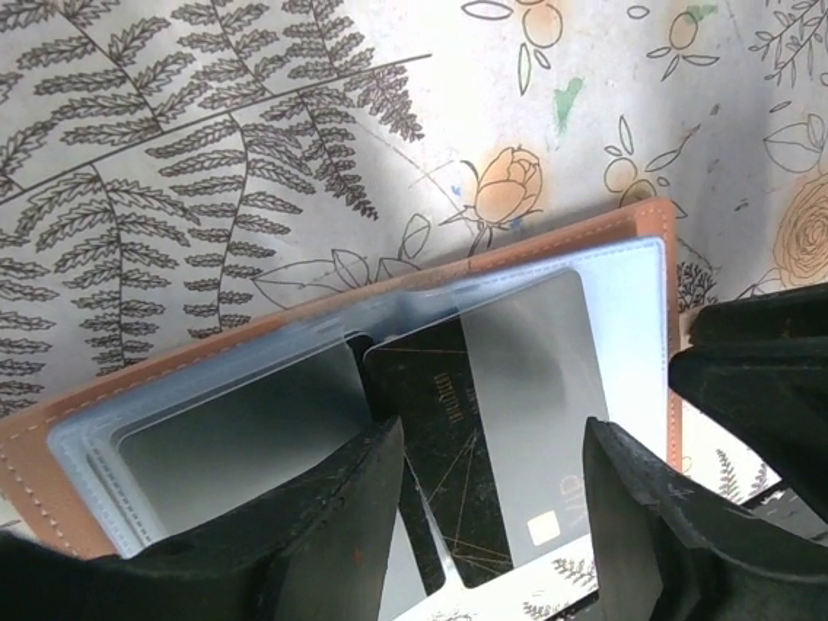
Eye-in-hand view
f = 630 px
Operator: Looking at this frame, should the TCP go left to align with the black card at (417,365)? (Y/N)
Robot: Y
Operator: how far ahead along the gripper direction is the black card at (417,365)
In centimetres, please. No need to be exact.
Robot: Around 1 centimetre
